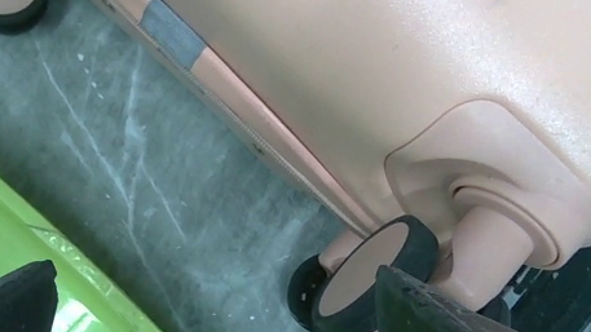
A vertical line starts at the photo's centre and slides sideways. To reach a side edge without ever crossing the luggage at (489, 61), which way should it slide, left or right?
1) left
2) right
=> 1) left
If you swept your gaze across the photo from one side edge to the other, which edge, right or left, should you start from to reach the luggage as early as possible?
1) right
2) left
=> 1) right
